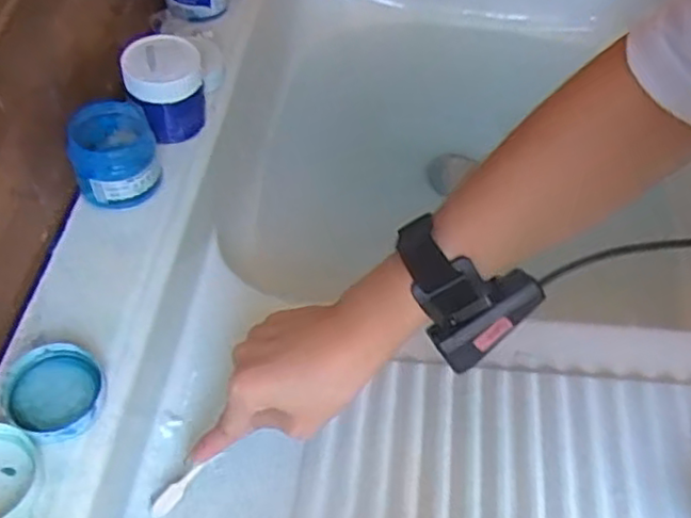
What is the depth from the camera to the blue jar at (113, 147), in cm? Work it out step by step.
Edge pixels: (113, 99), (113, 208)
Real size parallel to the image plane ≈ 7.5 cm
Size in the image = 208 - 99 = 109 px
Focal length ≈ 710 px
Distance = focal length · real size / size in the image = 710 · 7.5 / 109 = 48.9 cm
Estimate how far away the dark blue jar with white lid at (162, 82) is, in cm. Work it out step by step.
Edge pixels: (162, 34), (162, 144)
Real size parallel to the image plane ≈ 8.1 cm
Size in the image = 144 - 34 = 110 px
Distance = focal length · real size / size in the image = 710 · 8.1 / 110 = 52.3 cm
